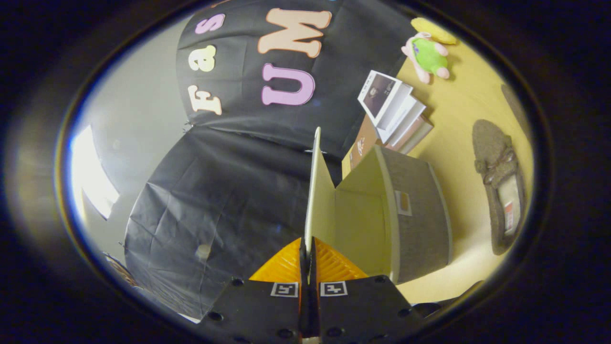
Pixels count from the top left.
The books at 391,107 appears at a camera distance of 329 mm.
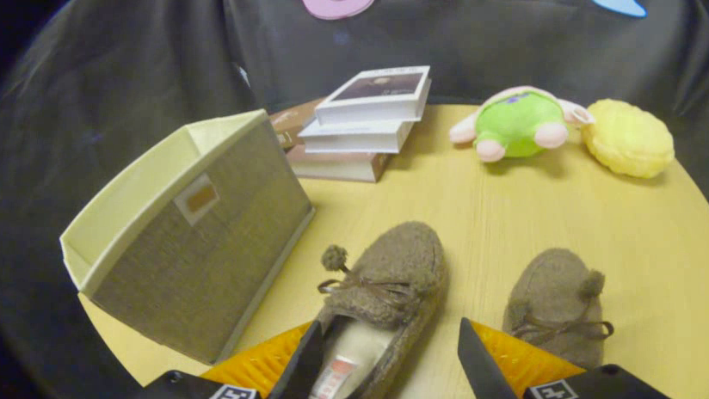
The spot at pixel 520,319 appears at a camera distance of 158 mm.
